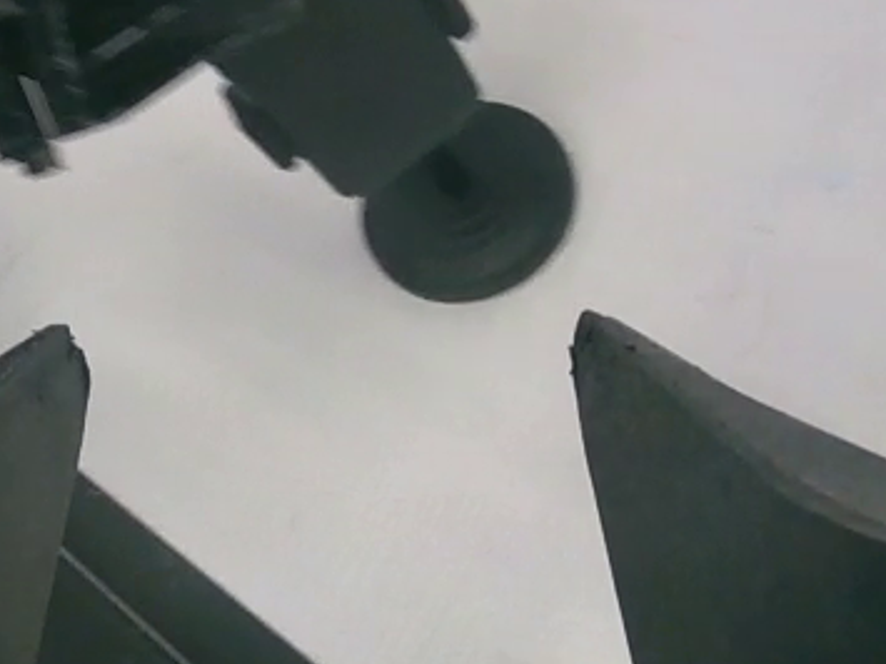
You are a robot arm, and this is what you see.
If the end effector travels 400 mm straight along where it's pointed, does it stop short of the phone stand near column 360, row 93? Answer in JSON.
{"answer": false}
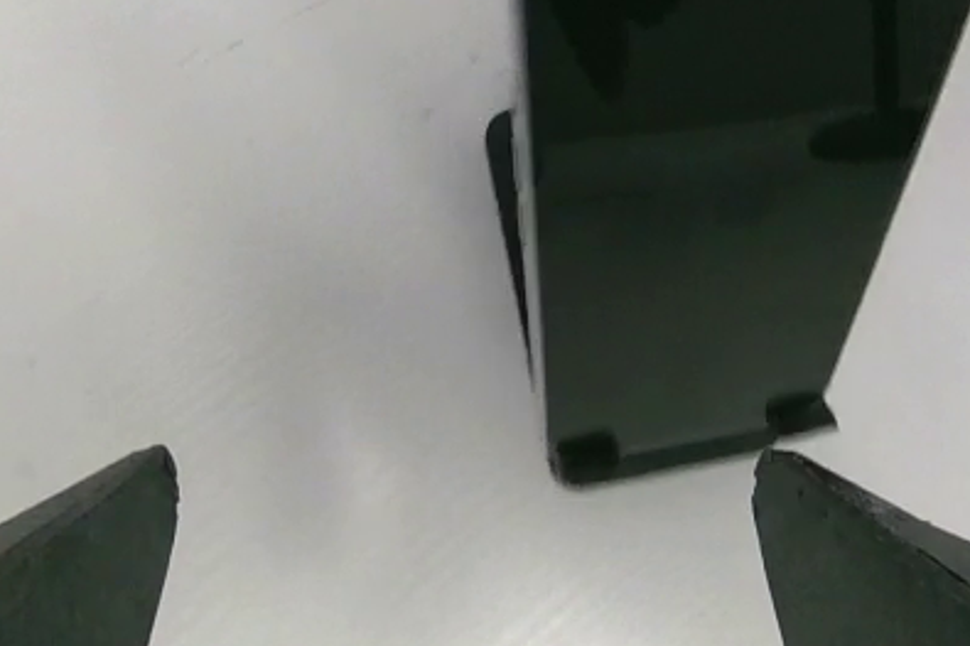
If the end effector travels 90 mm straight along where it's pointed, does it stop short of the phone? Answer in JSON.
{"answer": false}
